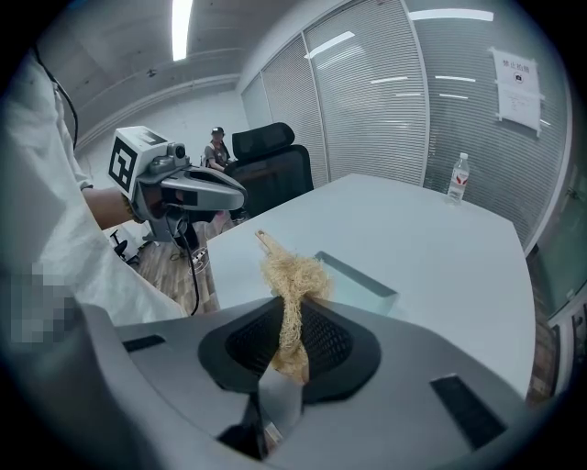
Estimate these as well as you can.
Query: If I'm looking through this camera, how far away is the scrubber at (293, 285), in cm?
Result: about 10.5 cm
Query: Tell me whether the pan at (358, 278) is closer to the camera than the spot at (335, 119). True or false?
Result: true
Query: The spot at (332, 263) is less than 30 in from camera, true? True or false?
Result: true
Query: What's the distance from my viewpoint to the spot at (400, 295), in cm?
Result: about 19.4 cm
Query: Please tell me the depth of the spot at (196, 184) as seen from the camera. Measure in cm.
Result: about 12.9 cm
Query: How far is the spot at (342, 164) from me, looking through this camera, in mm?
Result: about 1293 mm
